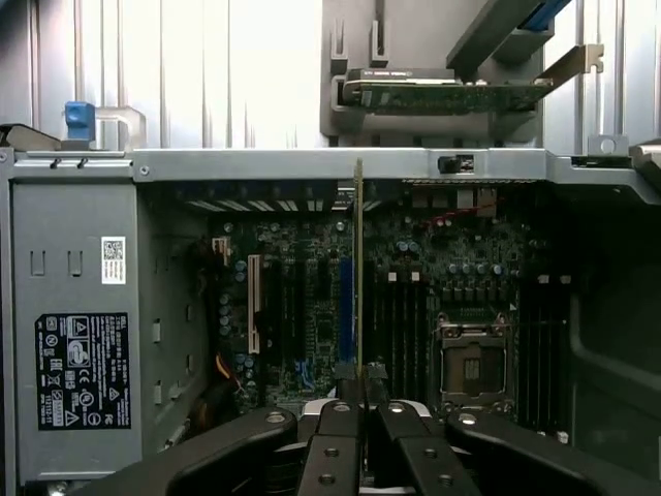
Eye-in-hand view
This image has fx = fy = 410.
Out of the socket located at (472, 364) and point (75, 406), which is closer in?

Point (75, 406) is closer.

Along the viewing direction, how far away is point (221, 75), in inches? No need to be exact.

I'd say 15 inches.

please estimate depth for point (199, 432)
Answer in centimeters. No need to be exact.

The depth is 30 centimeters.

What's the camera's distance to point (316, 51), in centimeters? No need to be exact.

The camera is 38 centimeters from point (316, 51).

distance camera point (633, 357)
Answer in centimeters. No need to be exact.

Looks like 30 centimeters.

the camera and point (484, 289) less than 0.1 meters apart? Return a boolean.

false

